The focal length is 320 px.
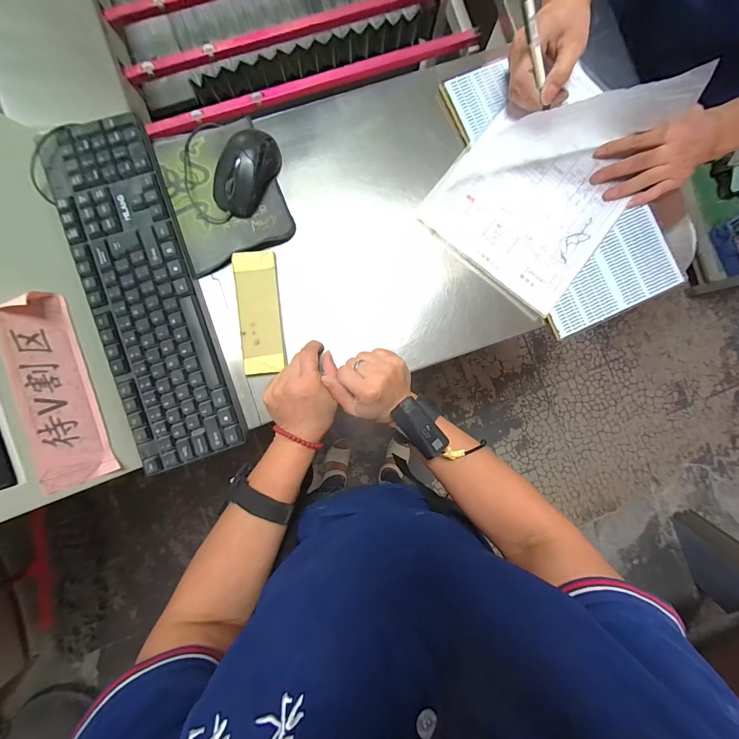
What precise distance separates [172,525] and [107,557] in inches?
9.84

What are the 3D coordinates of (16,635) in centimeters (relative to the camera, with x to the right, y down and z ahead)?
(-135.0, 101.8, 120.9)

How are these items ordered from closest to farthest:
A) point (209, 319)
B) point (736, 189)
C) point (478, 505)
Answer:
point (478, 505) → point (209, 319) → point (736, 189)

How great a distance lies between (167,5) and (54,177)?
1.303 feet

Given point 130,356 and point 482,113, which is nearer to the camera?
point 130,356

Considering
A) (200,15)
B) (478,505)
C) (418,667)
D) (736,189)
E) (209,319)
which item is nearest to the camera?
(418,667)

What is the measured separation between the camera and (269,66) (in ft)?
2.335

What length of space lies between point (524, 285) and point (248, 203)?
369mm

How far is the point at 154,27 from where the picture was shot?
67.2 centimetres

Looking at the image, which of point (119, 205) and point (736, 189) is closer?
point (119, 205)

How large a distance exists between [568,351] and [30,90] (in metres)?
1.653

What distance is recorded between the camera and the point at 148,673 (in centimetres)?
23.2

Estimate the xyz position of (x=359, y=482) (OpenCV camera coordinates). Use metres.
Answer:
(-0.040, 0.467, 1.313)

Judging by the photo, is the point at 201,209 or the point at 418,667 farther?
the point at 201,209

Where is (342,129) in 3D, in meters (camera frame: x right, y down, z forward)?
(-0.036, -0.325, 0.428)

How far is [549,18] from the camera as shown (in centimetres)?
35.5

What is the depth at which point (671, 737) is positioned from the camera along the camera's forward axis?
0.157m

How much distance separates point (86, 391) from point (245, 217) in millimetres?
273

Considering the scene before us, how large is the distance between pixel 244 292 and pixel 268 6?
75.5 centimetres

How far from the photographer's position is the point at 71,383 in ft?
1.119

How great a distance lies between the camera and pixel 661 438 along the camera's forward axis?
4.548ft

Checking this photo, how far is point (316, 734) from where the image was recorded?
16.1cm

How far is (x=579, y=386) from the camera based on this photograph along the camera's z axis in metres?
1.364
